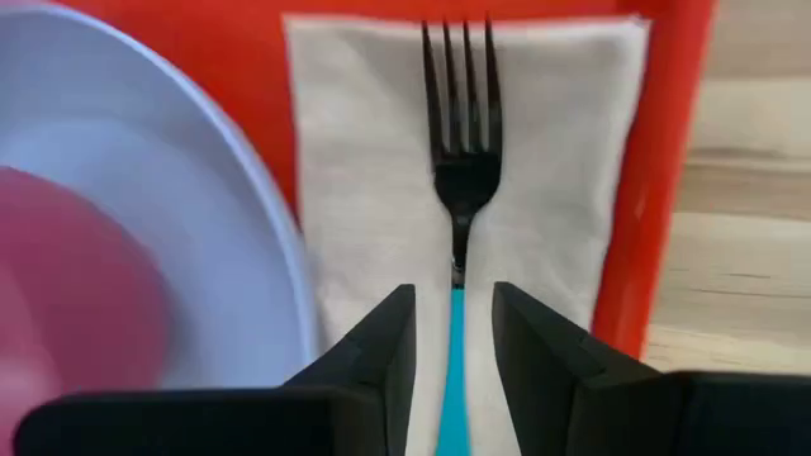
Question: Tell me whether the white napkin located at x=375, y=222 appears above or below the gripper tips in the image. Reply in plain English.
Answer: In the image, the white napkin located at x=375, y=222 is above the gripper tips.

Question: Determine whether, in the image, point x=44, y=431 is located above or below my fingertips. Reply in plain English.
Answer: Point x=44, y=431 appears below the fingertips in the image.

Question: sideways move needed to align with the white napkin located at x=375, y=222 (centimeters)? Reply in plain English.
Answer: Should be 2.5 cm to the left.

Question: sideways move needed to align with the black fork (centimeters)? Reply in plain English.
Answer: Should be 1.0 cm to the right.

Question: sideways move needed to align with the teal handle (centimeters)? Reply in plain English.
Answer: Should be 0.9 cm to the right.

